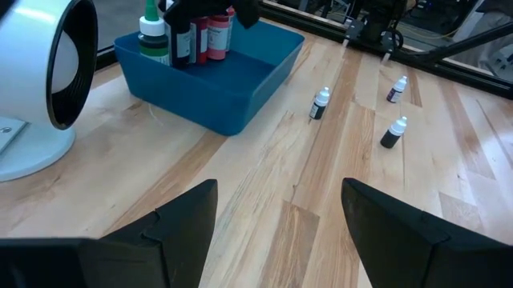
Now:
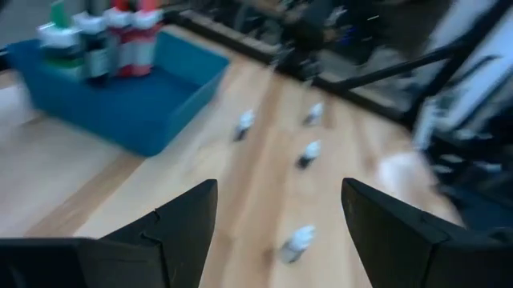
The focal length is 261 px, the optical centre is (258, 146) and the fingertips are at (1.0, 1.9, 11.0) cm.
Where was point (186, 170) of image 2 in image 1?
[265, 149]
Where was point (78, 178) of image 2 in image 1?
[169, 156]
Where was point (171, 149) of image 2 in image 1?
[250, 128]
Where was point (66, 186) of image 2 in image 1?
[161, 164]
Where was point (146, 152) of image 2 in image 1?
[227, 132]
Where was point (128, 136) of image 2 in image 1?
[211, 117]
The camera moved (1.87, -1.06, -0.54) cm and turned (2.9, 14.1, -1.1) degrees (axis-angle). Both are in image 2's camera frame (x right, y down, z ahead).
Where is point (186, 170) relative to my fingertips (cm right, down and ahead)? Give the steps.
Same point in image 1: (265, 149)
Lens distortion: small
Without the rotation = (265, 149) rotated by (-2.9, -14.1, 1.1) degrees = (200, 162)
Parallax in x = 200 - 186 = 14 px
Pixels from centre = 200 - 258 = -58 px
Depth = (focal length × move right - pixels from centre × move ahead) / parallax = (261 × 1.87 - (-58) × (-0.54)) / 14 = (488.07 - 31.32) / 14 = 456.75 / 14 = 32.6 cm
Right of the camera = (x - centre x) × depth / focal length = (186 - 258) × 32.6 / 261 = -9.0 cm
Down from the camera = (y - centre y) × depth / focal length = (170 - 146) × 32.6 / 261 = 3.0 cm
From the fingertips = (right, down, depth) - fingertips = (-9.0, 3.0, 32.6) - (1.0, 1.9, 11.0) = (-10.0, 1.1, 21.6) cm
Between the fingers? no
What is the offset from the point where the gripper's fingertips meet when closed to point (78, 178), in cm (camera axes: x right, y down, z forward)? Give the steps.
Same point in image 1: (169, 156)
Lens distortion: small, but the shift is too small to rely on once the turn is undone
Estimated depth ≈ 25.8 cm
Right of the camera ≈ -18.1 cm
Down from the camera ≈ 3.1 cm
From the fingertips = (right, down, depth) - fingertips = (-18.1, 3.1, 25.8) - (1.0, 1.9, 11.0) = (-19.1, 1.2, 14.8) cm
Between the fingers? no
